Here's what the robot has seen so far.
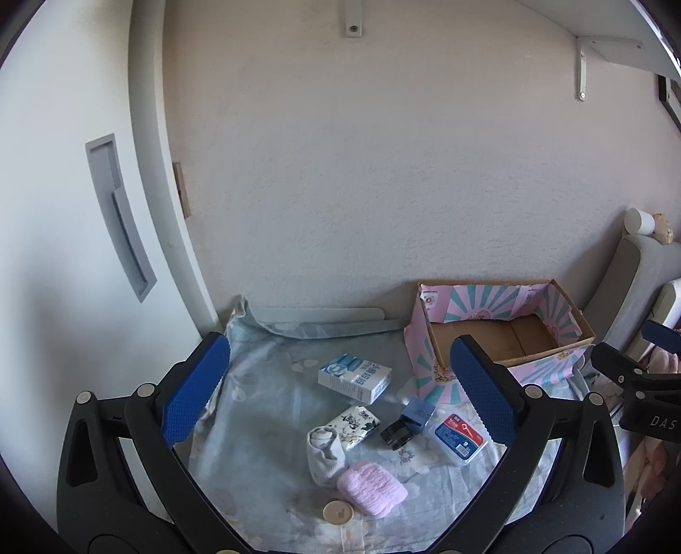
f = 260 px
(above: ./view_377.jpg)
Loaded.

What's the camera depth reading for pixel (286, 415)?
33.8 cm
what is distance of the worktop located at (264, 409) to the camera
34.4 cm
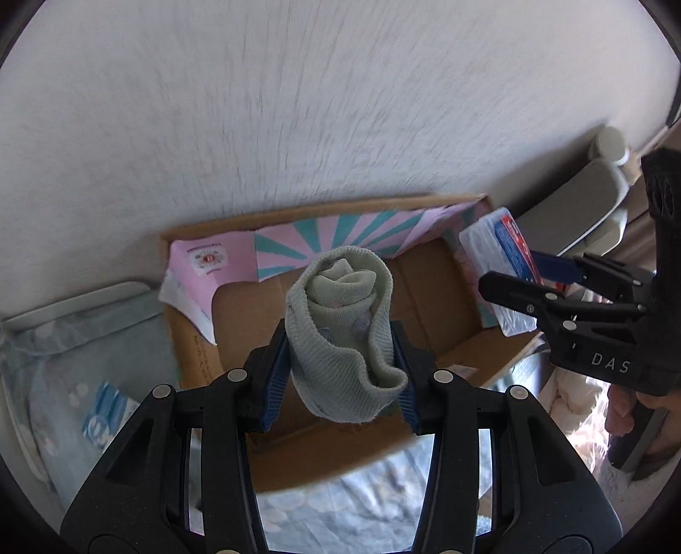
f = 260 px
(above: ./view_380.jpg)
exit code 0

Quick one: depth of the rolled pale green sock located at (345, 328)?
9.8 cm
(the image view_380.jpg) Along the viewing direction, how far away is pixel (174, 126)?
8.8 cm
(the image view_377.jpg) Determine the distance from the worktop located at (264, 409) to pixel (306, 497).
15.0 cm
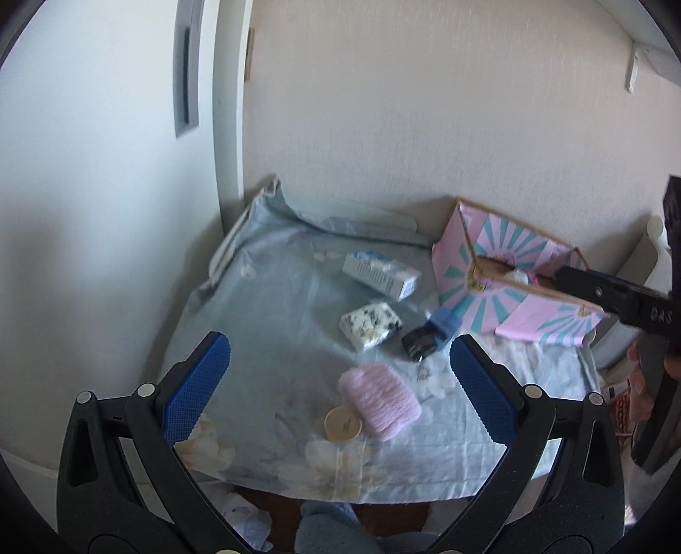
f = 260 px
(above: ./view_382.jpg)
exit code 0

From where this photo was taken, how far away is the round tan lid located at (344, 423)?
24.2 cm
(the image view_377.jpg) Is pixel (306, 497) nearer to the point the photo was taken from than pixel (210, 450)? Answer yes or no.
yes
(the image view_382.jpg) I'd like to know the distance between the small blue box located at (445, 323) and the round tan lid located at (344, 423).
17.4 cm
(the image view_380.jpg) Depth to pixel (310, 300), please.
10.2 cm
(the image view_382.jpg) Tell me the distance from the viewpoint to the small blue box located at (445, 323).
31.1 cm
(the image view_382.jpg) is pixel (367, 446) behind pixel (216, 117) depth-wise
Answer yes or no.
no
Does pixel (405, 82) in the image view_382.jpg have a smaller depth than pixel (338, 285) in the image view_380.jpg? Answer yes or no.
no
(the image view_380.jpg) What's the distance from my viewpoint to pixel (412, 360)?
8.4 cm
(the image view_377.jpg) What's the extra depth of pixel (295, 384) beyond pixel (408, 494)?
15.3 cm
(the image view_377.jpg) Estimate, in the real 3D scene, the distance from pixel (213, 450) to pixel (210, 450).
0.6 cm
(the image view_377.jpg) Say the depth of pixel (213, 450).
27.8 cm
